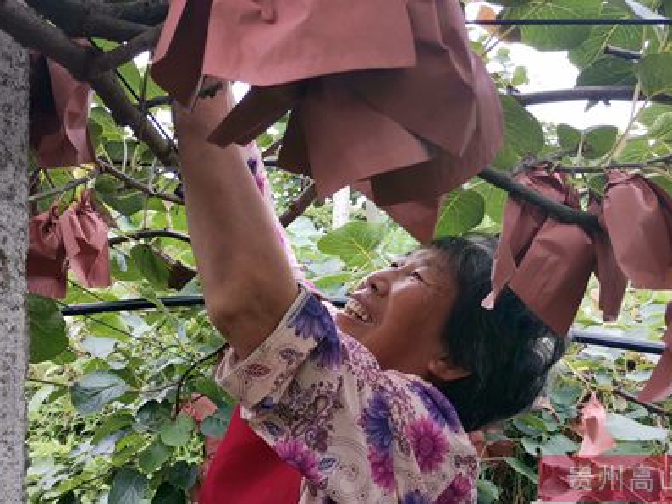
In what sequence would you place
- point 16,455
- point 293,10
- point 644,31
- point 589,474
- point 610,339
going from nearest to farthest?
point 293,10
point 16,455
point 644,31
point 610,339
point 589,474

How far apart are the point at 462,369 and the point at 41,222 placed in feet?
1.77

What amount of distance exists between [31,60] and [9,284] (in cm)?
20

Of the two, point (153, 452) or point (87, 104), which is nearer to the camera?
point (87, 104)

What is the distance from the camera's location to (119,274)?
1.57 m

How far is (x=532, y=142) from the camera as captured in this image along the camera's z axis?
90cm

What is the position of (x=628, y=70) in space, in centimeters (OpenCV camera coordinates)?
(25, -16, 89)

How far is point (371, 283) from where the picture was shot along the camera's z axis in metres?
1.28

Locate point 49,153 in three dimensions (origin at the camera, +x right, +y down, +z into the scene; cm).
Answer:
(-21, -7, 75)

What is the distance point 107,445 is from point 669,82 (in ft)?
3.68

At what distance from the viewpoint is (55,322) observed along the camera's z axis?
1079 mm

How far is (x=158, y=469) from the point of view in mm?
1641

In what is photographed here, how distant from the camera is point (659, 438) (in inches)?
65.9

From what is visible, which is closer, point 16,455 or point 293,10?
point 293,10

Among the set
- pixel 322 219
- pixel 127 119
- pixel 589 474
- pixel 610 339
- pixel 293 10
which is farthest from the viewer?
pixel 322 219

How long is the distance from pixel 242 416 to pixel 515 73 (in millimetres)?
511

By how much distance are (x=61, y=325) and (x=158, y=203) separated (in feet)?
1.52

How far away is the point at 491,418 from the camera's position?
1336 mm

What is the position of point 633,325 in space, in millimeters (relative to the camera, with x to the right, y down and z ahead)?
(546, 135, 1881)

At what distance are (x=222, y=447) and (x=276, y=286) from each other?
358mm

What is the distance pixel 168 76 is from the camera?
43 centimetres

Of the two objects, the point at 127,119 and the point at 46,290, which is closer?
the point at 127,119

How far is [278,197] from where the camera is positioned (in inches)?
127
